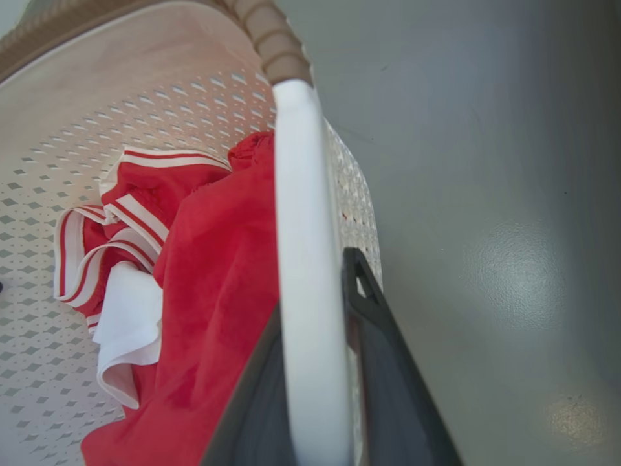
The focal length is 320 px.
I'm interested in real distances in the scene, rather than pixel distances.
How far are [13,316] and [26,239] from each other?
2.15 inches

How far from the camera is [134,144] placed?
0.208m

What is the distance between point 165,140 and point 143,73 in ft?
0.176

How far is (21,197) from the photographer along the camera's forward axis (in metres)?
0.220

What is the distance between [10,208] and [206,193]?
0.561 ft

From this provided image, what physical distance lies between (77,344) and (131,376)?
73 millimetres

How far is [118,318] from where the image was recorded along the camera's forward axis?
20.1cm

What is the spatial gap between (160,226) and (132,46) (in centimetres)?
10.6

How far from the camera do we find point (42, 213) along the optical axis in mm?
232

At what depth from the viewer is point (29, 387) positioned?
0.209m

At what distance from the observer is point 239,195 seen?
0.485 ft

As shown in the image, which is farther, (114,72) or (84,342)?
(84,342)

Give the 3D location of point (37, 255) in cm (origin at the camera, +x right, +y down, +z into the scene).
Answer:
(-20.3, 1.7, 23.3)

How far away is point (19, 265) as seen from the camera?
224 mm

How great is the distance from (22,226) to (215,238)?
178mm

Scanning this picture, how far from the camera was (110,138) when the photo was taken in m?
0.207

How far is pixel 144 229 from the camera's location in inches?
8.02

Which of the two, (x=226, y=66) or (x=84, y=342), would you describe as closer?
(x=226, y=66)

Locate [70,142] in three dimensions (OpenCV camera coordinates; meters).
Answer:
(-0.157, -0.060, 0.204)

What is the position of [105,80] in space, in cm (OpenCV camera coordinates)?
(-10.3, -7.7, 15.6)

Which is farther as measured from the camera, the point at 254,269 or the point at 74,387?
the point at 74,387
